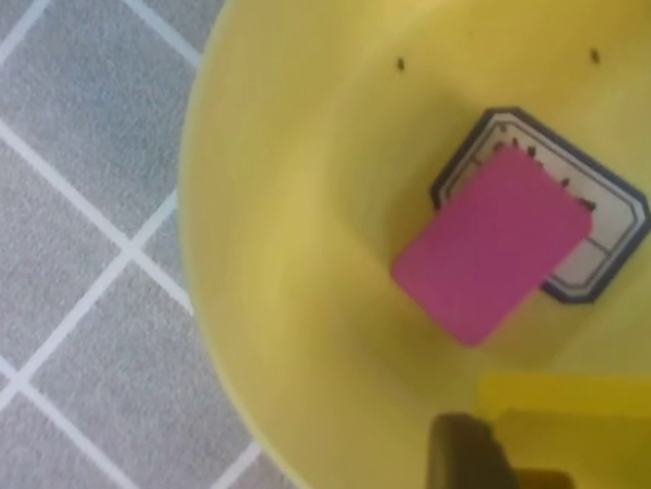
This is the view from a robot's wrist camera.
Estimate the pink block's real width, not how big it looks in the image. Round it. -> 2 cm.
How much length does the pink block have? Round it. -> 3 cm.
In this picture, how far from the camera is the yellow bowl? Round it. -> 17 cm.
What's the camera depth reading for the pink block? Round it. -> 16 cm.
